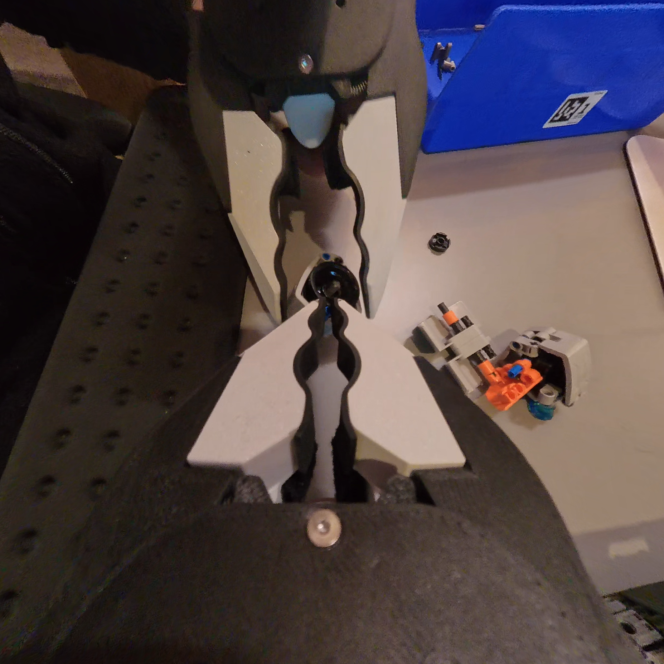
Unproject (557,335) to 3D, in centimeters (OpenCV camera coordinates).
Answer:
(13.7, 0.2, 17.8)

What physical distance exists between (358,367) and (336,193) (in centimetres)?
19.8

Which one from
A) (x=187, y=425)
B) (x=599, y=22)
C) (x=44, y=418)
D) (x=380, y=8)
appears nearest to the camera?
(x=187, y=425)

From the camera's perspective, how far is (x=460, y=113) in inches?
9.11

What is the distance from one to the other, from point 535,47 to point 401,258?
0.160 metres

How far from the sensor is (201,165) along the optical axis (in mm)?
209

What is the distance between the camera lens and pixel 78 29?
0.678ft

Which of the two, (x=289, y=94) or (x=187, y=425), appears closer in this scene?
(x=187, y=425)

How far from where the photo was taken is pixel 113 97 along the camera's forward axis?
492mm

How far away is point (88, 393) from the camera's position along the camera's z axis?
0.491 ft

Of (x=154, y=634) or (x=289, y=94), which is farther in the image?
(x=289, y=94)

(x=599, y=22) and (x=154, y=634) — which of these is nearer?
(x=154, y=634)

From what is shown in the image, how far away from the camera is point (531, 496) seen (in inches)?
2.33

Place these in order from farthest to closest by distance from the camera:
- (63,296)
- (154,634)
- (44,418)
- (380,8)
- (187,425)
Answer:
(63,296), (44,418), (380,8), (187,425), (154,634)

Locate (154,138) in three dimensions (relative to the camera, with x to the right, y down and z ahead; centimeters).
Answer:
(-13.3, -14.6, 21.3)

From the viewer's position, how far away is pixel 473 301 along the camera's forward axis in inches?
8.63

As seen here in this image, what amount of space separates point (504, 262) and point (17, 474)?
328mm

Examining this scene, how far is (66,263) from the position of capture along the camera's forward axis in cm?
16.4

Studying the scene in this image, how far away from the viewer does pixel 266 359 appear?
93 mm

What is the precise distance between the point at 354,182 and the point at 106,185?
18.6 cm

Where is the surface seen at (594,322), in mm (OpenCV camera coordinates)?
(201, -8, 224)

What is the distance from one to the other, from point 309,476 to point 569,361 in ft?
0.524
